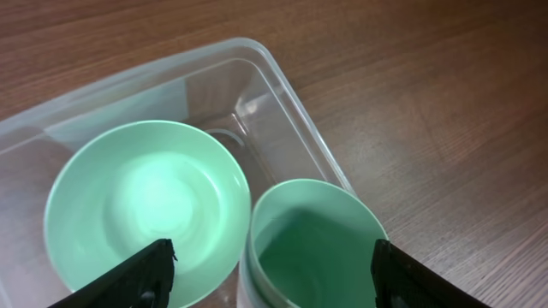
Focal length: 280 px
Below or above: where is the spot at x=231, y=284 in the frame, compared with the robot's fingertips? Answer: In the frame, the spot at x=231, y=284 is below the robot's fingertips.
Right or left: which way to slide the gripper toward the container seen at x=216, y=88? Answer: Going by the photo, left.
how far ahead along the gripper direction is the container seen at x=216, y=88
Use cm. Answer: About 14 cm, forward only.
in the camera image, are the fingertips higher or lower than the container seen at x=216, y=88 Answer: The fingertips are lower in the camera image.
